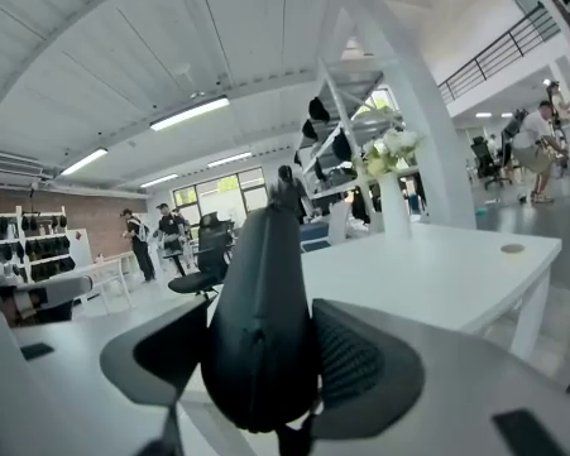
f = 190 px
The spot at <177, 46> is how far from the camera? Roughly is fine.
Roughly 130 centimeters.
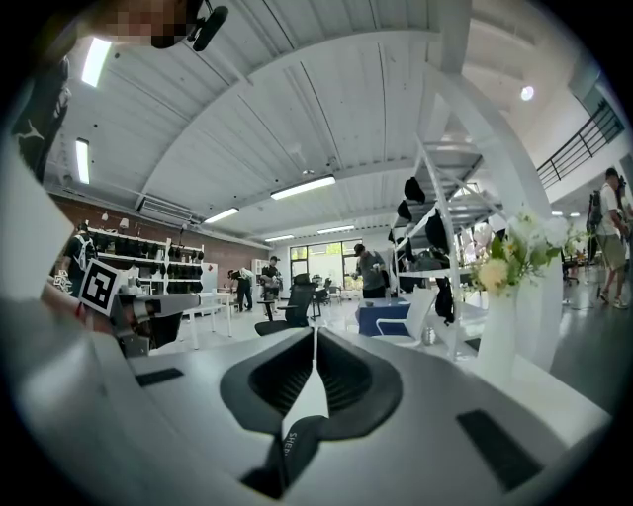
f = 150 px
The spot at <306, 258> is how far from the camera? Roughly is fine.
Roughly 487 centimeters.
